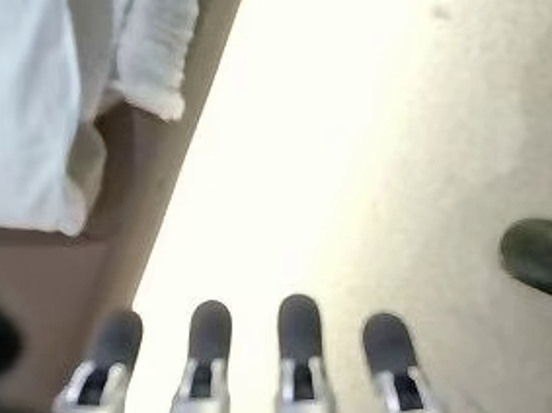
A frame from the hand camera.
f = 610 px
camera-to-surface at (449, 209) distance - 58.8 cm
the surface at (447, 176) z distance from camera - 59.3 cm
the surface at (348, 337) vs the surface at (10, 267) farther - The surface at (348, 337)
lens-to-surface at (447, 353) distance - 56.8 cm
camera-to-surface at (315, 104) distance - 64.2 cm
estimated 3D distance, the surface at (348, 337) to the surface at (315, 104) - 23.9 cm
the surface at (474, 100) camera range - 59.8 cm
